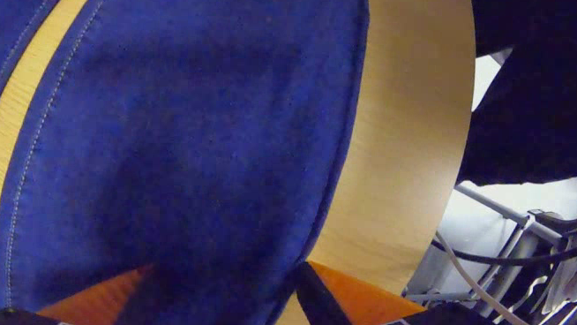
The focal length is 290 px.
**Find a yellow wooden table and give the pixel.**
x=415, y=83

